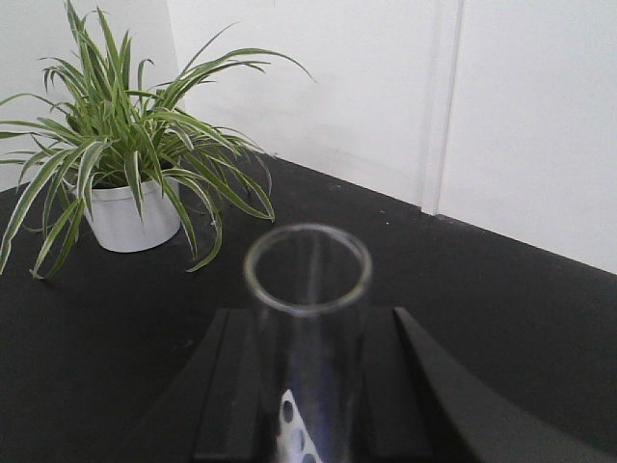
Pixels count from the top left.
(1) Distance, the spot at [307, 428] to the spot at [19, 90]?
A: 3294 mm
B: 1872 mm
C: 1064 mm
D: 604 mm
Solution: C
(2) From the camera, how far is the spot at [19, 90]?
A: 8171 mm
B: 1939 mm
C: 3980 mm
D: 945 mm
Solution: D
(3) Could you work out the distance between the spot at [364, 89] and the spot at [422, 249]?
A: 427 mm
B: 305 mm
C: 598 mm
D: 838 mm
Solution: B
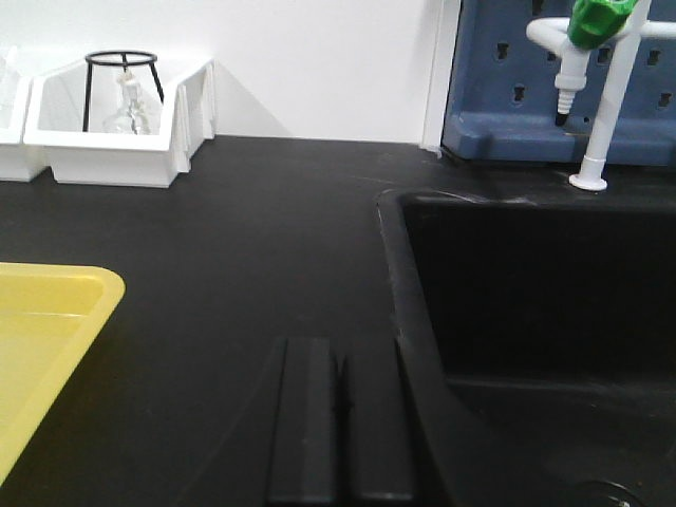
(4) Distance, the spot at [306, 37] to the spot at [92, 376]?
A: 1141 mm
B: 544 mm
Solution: B
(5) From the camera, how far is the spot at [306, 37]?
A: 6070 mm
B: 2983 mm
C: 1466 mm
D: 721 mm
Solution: D
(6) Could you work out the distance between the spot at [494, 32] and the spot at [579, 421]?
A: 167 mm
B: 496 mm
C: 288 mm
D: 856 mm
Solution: B
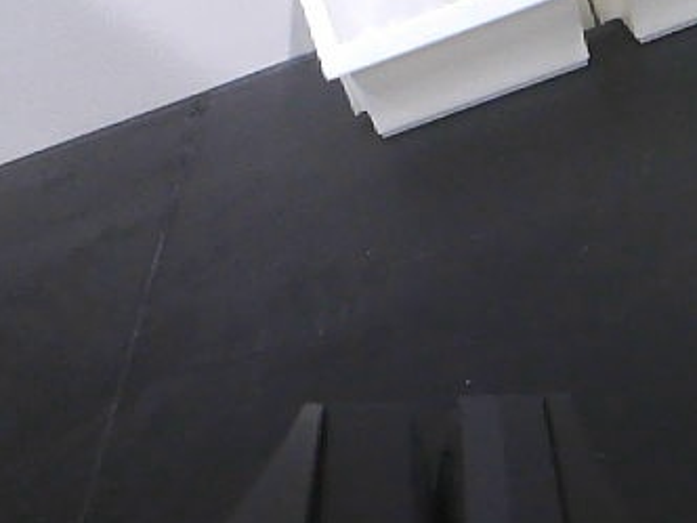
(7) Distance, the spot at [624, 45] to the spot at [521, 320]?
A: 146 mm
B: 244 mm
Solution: B
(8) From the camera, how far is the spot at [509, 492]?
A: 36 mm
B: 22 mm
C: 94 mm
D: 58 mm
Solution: C
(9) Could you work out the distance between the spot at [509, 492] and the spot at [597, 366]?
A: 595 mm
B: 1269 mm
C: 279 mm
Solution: C
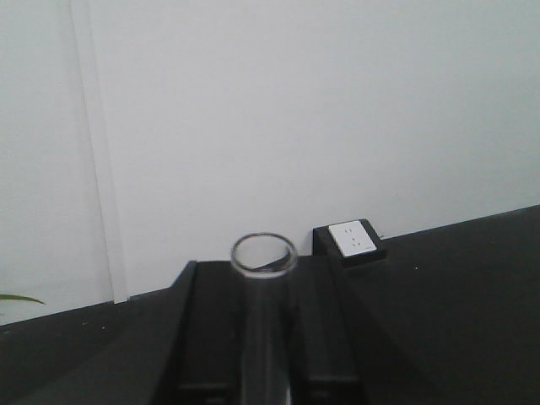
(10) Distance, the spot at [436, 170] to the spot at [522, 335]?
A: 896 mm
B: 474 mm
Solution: B
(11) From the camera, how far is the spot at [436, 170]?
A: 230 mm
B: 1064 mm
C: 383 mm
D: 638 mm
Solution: B
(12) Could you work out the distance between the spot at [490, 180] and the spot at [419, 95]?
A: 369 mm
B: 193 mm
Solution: A
